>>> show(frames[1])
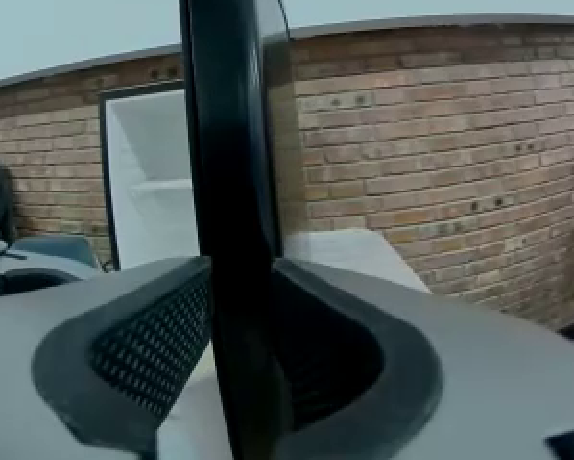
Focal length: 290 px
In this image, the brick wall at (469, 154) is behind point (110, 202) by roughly 385 mm.
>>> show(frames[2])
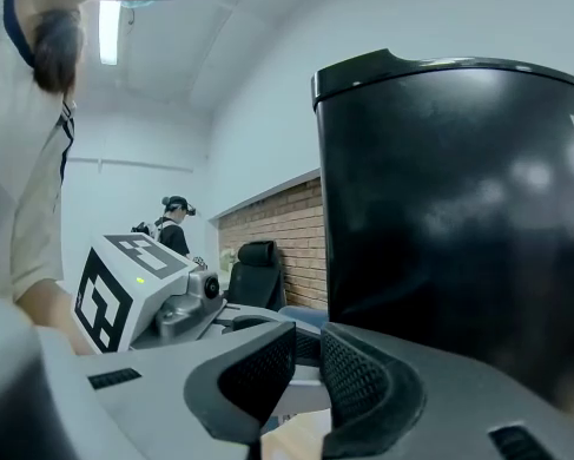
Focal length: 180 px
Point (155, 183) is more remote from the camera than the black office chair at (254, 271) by 1034 mm.
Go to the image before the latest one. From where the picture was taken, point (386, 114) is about 926 mm away.
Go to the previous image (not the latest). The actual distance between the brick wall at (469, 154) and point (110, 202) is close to 1132 mm.
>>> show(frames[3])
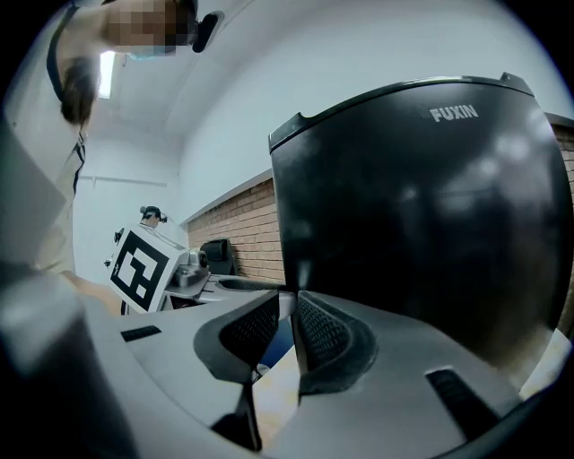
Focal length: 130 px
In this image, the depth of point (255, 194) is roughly 943 mm.
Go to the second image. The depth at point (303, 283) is 1069 mm.
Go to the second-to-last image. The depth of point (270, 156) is 1152 mm.
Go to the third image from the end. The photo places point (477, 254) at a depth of 1079 mm.
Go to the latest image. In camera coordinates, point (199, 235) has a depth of 1629 mm.
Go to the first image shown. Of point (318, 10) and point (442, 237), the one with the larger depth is point (442, 237).
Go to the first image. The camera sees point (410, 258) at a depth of 1078 mm.
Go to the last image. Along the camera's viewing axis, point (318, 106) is 503 mm out.
